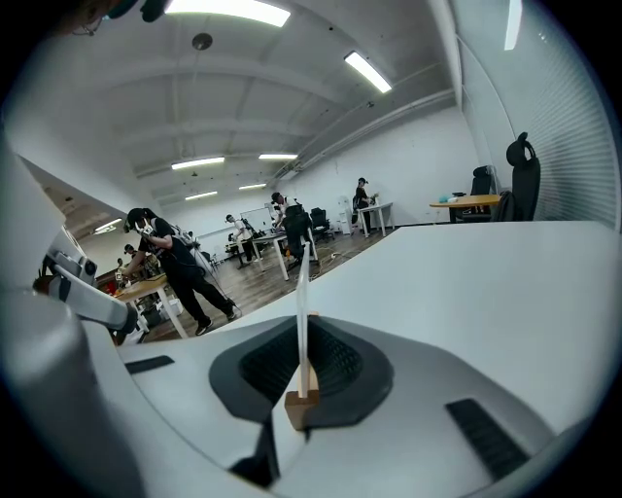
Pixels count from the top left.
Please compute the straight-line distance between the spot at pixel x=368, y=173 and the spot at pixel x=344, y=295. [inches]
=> Roughly 182.1 inches in a straight line.
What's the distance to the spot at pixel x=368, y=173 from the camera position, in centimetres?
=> Close to 393.3 centimetres.
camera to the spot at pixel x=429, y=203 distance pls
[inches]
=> Around 117.0 inches.
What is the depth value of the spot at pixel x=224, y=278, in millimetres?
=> The spot at pixel x=224, y=278 sits about 3648 millimetres away.
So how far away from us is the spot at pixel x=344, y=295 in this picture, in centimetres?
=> Looks like 29.2 centimetres.
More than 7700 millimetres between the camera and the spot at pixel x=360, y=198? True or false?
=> false
